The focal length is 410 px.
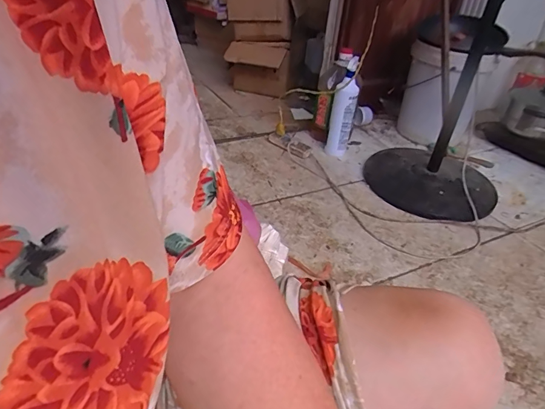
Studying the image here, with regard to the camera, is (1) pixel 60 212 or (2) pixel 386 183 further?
(2) pixel 386 183

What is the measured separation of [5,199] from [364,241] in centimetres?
108.5

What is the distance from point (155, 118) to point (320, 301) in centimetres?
19.5

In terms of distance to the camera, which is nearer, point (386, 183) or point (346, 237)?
point (346, 237)

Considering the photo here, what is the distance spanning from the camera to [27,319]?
0.128 metres

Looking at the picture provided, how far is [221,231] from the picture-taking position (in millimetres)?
245

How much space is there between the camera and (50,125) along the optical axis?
140 millimetres

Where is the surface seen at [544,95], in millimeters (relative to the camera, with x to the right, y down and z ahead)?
(1090, -439, 1633)

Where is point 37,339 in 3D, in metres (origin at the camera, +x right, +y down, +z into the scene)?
(-0.074, 0.043, 0.128)

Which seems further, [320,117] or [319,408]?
[320,117]

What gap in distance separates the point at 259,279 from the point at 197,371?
0.066 m

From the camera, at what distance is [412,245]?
1.147 meters

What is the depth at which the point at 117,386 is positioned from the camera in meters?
0.149

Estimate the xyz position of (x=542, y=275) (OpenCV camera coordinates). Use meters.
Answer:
(0.716, 0.189, 1.080)

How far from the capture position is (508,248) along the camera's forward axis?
1168 millimetres

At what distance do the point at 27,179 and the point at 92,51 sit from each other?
1.98 inches

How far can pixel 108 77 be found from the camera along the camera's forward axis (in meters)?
0.148

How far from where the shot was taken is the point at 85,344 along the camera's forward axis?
14.1cm

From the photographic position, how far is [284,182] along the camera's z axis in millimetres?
1361

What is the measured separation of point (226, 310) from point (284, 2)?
188.6 cm

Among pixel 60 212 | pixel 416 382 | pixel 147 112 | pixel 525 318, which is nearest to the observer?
pixel 60 212

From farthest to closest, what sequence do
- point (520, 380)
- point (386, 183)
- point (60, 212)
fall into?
point (386, 183) > point (520, 380) > point (60, 212)

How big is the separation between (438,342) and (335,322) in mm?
71
